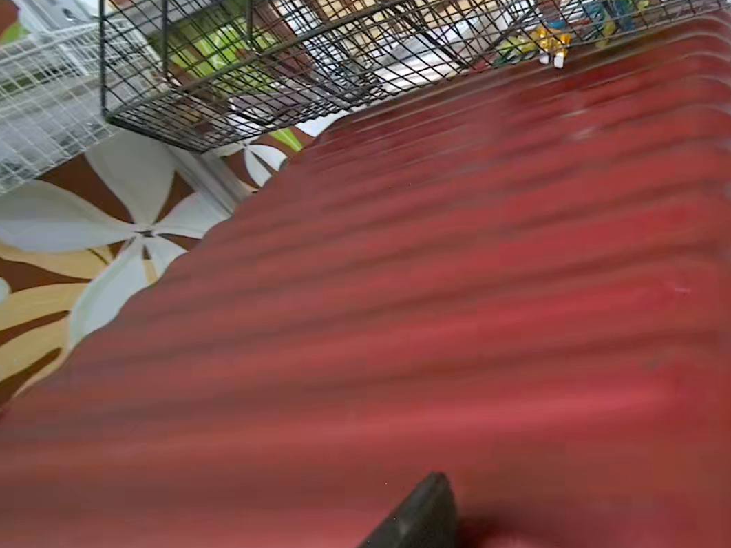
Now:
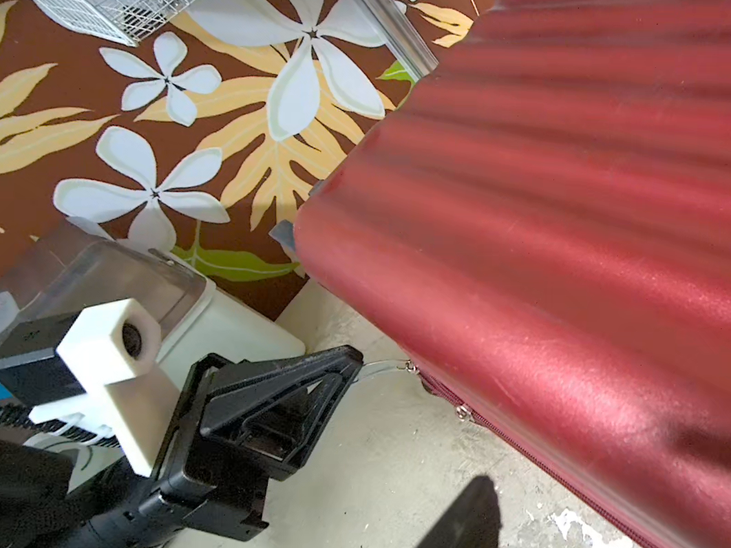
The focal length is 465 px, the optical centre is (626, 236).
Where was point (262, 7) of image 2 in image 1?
[86, 211]
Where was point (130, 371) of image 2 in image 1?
out of view
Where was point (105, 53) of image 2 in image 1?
out of view
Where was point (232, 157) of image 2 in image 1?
[6, 381]
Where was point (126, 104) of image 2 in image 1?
out of view
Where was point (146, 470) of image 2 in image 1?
out of view
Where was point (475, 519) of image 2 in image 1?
on the gripper
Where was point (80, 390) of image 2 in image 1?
out of view
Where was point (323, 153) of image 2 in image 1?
hidden
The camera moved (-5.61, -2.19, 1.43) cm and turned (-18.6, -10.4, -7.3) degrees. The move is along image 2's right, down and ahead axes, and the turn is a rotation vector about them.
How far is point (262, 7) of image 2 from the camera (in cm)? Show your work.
Same point in image 1: (86, 211)
Lens distortion: small, but non-square pixels can throw off triangulation
Depth by eye ≈ 61.3 cm
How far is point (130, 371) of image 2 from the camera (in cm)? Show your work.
Same point in image 1: out of view, so can't triangulate
Depth by eye ≈ 23.4 cm
